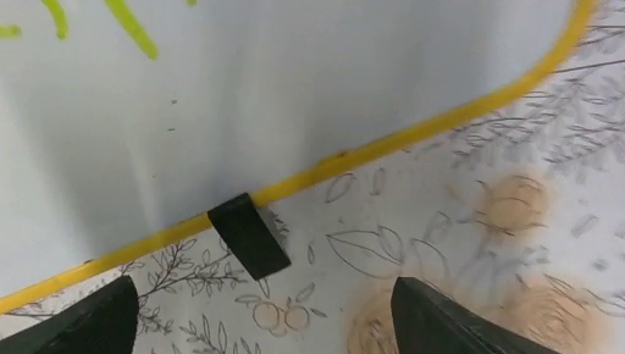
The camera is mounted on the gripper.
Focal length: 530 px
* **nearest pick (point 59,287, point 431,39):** point 431,39
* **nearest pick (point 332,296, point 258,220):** point 258,220
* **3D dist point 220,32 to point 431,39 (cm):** 5
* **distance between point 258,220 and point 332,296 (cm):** 4
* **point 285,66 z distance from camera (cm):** 13
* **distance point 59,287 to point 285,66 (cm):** 10
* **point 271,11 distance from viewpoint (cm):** 12
